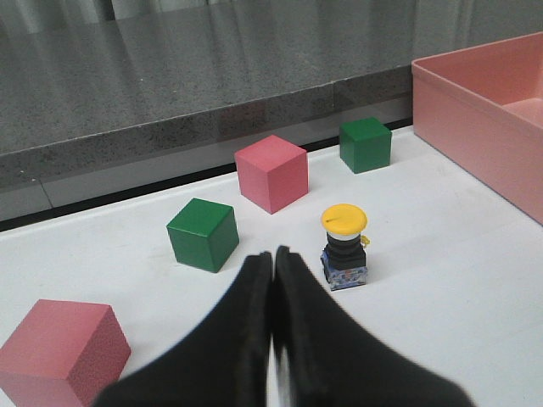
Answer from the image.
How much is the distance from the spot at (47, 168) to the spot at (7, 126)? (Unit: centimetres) They're about 9.2 cm apart.
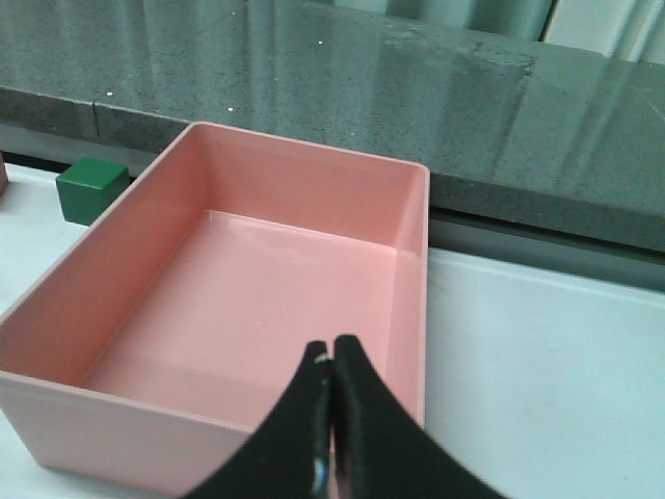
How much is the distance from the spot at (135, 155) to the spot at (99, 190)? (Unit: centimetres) They're about 8.1 cm apart.
